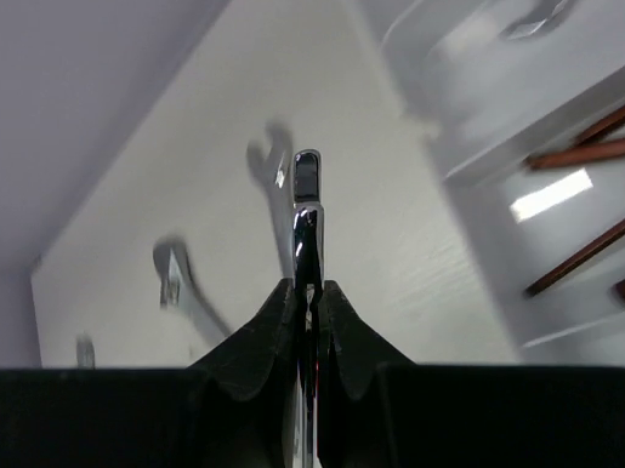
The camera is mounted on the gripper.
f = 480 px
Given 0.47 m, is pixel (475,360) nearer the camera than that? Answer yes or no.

Yes

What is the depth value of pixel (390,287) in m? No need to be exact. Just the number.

0.28

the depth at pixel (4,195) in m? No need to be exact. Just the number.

0.61

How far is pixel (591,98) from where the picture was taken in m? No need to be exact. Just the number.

0.19

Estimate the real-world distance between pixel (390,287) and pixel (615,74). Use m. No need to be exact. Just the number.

0.15

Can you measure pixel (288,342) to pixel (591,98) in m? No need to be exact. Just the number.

0.17

